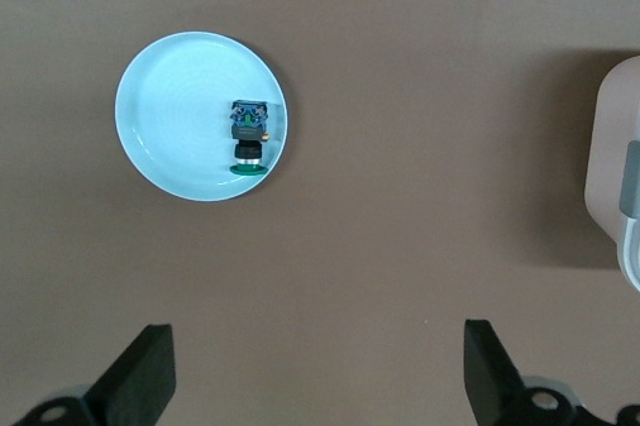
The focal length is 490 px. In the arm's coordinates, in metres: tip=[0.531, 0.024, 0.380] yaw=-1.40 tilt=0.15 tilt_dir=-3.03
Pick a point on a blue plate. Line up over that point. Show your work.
Blue plate: at (178, 89)
Where the gripper would land: (346, 116)
Error right in the picture ~ -0.181 m
Error up in the picture ~ 0.033 m
Picture right, in the arm's axes = (cos(yaw), sin(yaw)) = (cos(-1.40), sin(-1.40)) = (0.170, -0.985)
Picture up, in the arm's axes = (-sin(yaw), cos(yaw)) = (0.985, 0.170)
Move = error right * picture right + error up * picture up = -0.181 * (0.170, -0.985) + 0.033 * (0.985, 0.170) = (0.002, 0.184) m
Goal = tip + move = (0.531, 0.024) + (0.002, 0.184) = (0.533, 0.208) m
Distance to move = sqrt(0.002**2 + 0.184**2) = 0.184 m
Lined up before the move (within 0.02 m)? 0.184 >= 0.02, so no
